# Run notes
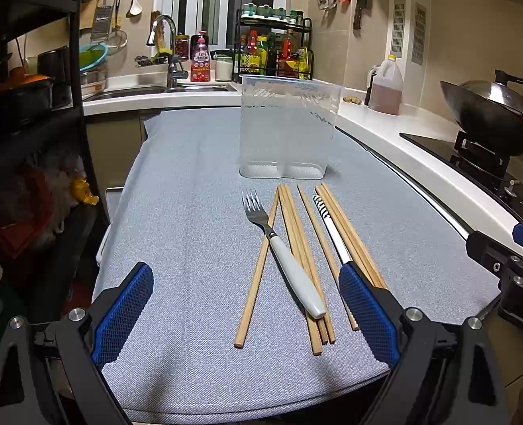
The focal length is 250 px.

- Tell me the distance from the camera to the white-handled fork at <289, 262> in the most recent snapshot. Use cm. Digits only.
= 22
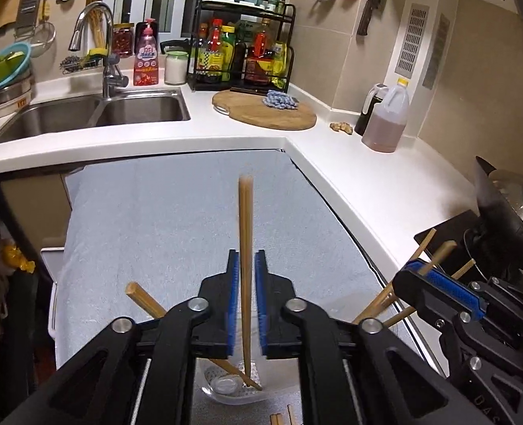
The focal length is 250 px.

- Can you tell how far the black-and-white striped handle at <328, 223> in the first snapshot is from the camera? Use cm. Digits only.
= 29
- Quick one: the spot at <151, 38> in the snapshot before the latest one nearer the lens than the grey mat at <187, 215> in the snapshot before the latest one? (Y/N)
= N
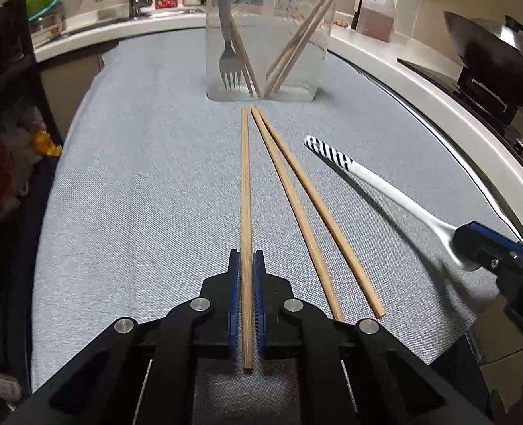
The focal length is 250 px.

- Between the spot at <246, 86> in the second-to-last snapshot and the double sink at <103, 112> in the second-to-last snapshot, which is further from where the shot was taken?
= spot at <246, 86> in the second-to-last snapshot
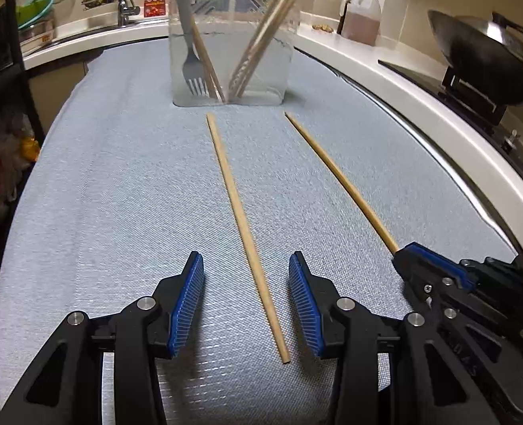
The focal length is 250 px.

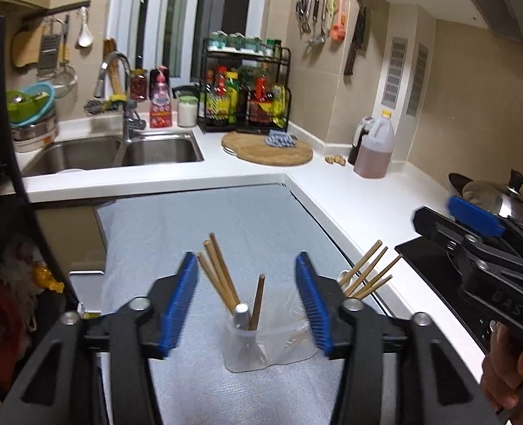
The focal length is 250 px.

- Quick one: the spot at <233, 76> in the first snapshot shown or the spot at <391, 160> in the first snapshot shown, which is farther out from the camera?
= spot at <233, 76> in the first snapshot shown
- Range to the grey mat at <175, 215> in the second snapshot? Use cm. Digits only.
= 41
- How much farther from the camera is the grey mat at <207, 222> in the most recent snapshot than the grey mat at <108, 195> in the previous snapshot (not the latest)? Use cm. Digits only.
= 42
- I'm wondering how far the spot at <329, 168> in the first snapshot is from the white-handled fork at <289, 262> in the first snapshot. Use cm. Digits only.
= 27
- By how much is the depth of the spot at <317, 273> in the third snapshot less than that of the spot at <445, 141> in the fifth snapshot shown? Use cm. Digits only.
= 58
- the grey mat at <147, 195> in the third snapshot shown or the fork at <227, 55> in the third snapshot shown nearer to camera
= grey mat
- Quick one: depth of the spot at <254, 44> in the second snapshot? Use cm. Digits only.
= 80
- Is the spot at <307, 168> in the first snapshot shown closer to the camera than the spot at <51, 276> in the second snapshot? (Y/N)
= Y
